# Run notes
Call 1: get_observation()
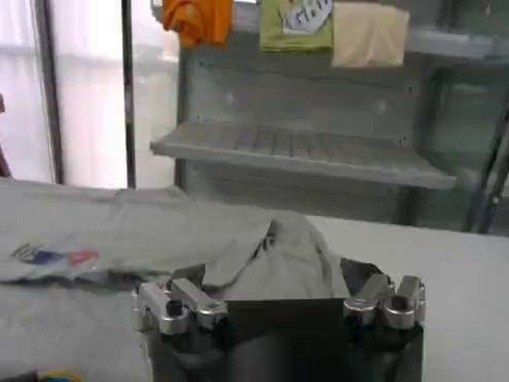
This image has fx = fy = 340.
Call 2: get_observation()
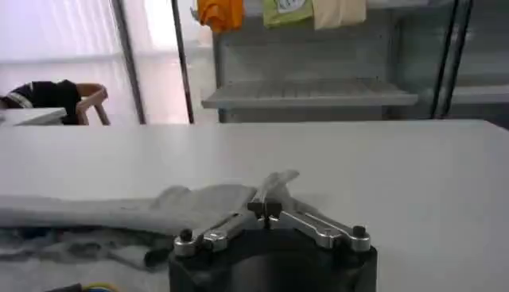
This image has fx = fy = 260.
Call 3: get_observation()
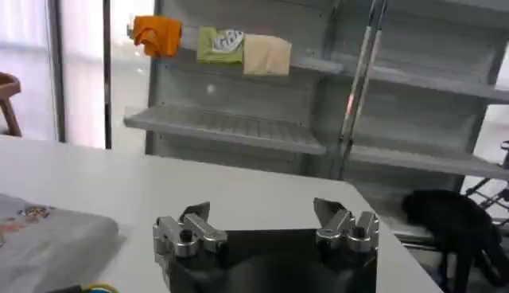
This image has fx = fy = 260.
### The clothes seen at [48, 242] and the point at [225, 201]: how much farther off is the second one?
by 0.20 m

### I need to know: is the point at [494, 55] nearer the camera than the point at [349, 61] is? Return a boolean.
false

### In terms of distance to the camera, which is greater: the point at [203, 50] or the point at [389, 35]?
It's the point at [389, 35].

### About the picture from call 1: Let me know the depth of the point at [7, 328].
I'd estimate 0.24 m.

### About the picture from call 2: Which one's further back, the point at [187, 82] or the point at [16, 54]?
The point at [16, 54] is further away.

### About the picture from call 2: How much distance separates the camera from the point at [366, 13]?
That's 0.98 m.

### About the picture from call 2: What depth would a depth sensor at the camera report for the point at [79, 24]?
1.76 m, roughly.

